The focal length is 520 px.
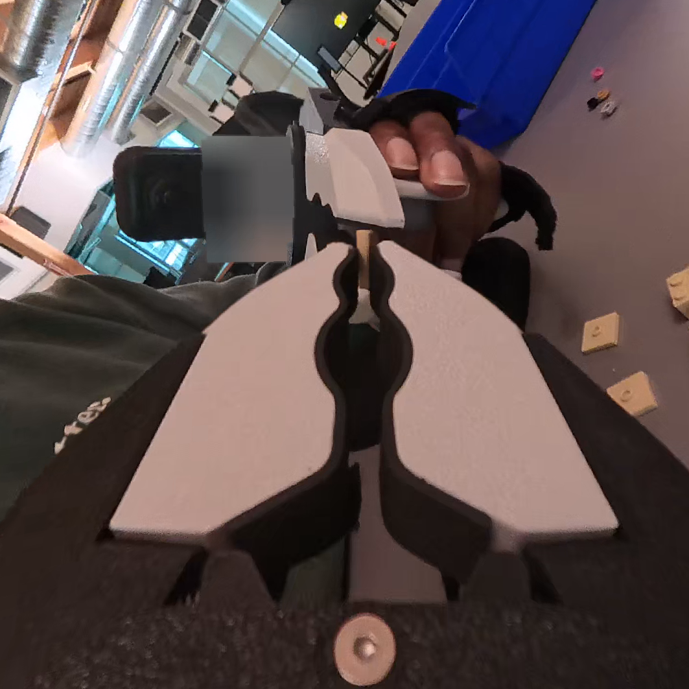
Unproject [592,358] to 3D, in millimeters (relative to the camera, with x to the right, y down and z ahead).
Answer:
(110, 4, 229)

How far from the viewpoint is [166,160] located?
0.24m

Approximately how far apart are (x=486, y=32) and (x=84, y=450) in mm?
451

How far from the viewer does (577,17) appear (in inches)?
17.42

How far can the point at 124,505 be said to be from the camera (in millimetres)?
71

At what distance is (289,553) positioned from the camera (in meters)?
0.08

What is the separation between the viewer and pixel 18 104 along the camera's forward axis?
12.439ft

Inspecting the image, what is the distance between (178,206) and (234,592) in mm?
220

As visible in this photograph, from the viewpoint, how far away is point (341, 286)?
11.2 centimetres

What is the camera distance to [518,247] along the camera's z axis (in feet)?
1.04

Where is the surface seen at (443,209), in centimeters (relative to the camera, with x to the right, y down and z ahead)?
(4.4, -6.3, 22.6)

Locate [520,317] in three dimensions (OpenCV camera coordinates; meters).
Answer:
(0.097, -0.018, 0.283)

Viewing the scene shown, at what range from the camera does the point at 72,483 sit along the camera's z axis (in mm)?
73

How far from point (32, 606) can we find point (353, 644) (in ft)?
0.12

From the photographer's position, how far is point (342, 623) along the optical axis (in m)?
0.06
